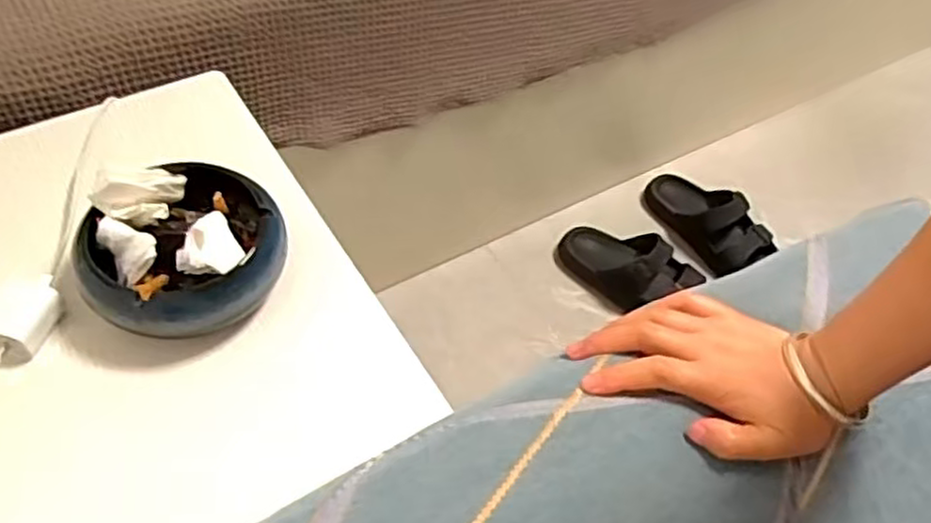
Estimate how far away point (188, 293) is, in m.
0.47
